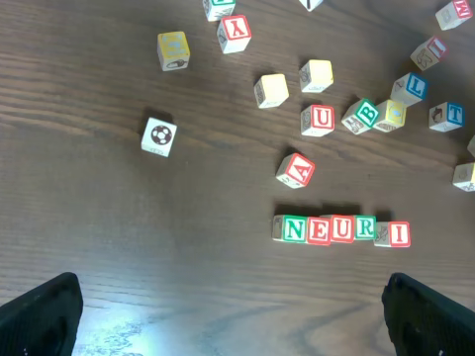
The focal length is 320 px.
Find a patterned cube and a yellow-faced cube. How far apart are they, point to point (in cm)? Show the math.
Patterned cube: at (319, 114), depth ≈ 38.8 cm
Yellow-faced cube: at (270, 88), depth ≈ 37.5 cm
Offset in the image plane ≈ 6.6 cm
Depth offset = 38.8 - 37.5 = 1.3 cm
Straight-line distance = sqrt(offset in the image plane^2 + depth offset^2) = sqrt(6.6^2 + 1.3^2) = 6.7 cm
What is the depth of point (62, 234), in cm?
32.7
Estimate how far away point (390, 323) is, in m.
0.089
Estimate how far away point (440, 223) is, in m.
0.446
